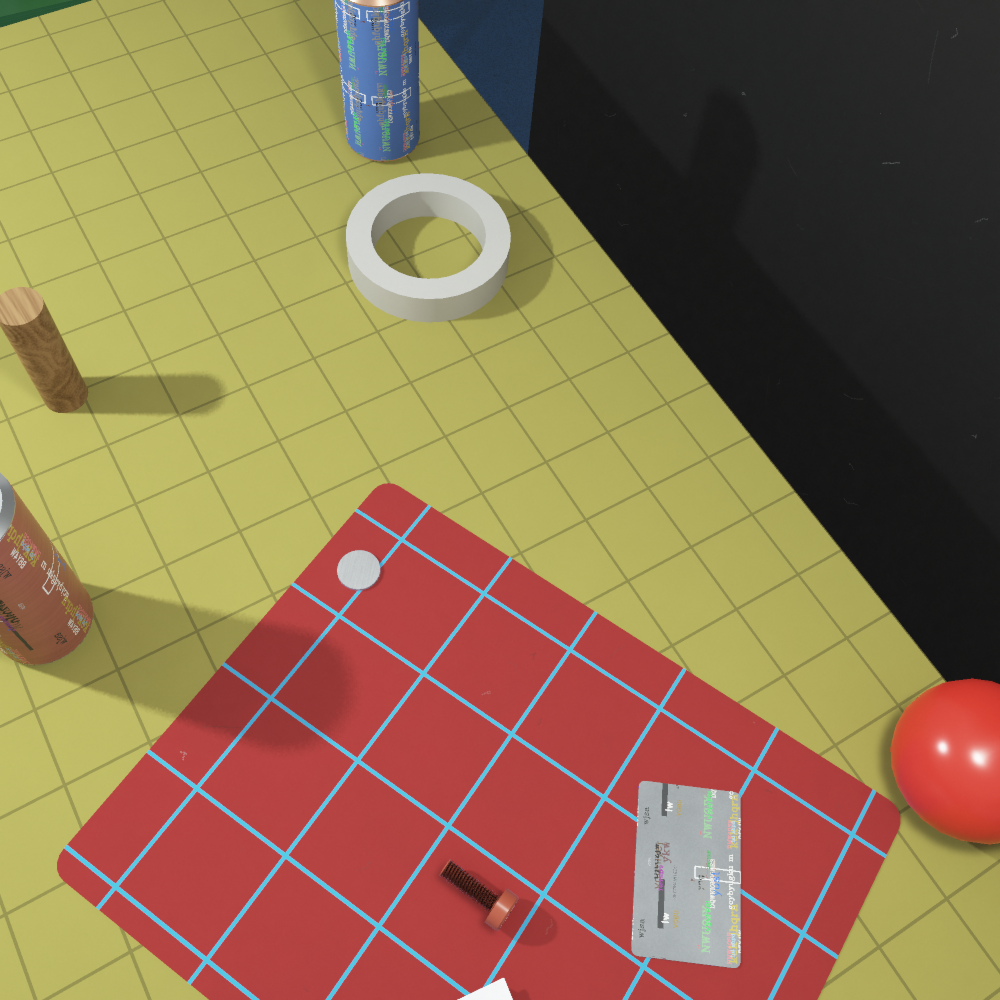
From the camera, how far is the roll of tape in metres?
About 0.729 m
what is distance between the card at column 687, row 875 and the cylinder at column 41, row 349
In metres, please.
About 0.451 m
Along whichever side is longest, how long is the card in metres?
About 0.085 m
